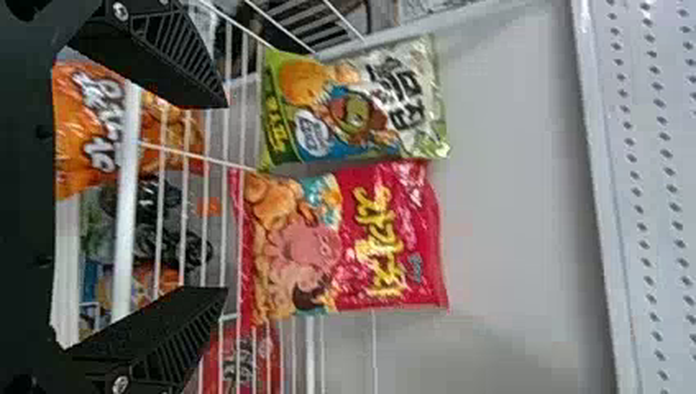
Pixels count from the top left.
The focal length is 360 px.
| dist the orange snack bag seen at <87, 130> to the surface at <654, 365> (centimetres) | 62.1 |
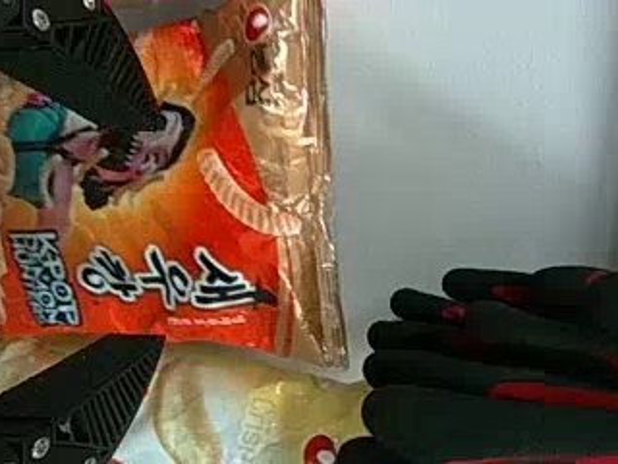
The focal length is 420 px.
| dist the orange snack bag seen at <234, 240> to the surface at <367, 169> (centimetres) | 9.1 |
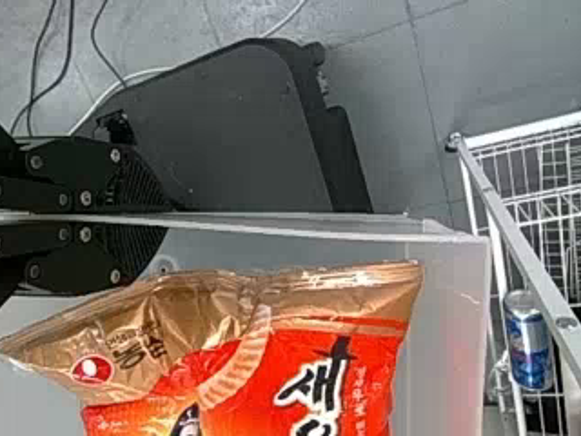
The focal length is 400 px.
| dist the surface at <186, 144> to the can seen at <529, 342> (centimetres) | 58.5 |
